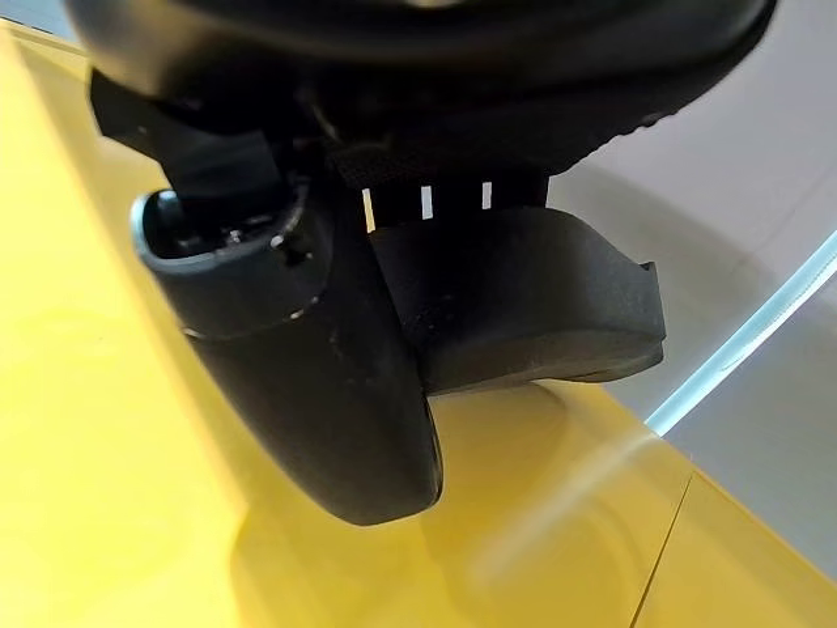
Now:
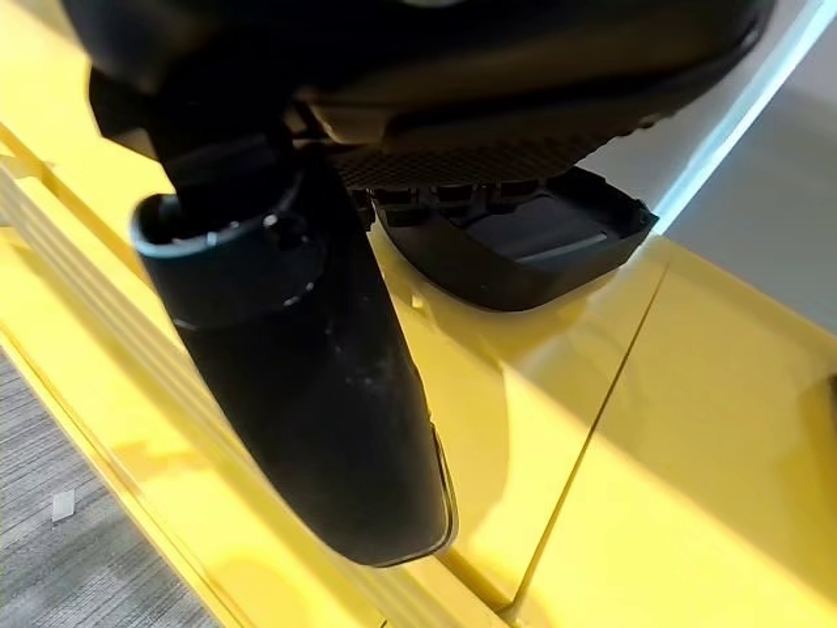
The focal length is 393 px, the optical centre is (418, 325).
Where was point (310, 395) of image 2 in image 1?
on the gripper
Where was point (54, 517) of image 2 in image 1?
out of view
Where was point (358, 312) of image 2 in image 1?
on the gripper
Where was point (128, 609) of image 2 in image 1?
out of view
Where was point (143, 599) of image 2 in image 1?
out of view
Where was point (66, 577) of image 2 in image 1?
out of view
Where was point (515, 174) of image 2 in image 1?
on the gripper
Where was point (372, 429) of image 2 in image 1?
on the gripper
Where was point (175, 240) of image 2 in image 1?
on the gripper
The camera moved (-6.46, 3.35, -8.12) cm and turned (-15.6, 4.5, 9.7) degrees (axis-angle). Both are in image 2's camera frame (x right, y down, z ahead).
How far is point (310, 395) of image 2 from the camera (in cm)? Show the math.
Same point in image 1: it moves with the camera, so can't triangulate
Depth by eye ≈ 6.4 cm
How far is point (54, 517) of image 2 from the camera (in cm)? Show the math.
Same point in image 1: out of view, so can't triangulate
Depth by eye ≈ 58.3 cm
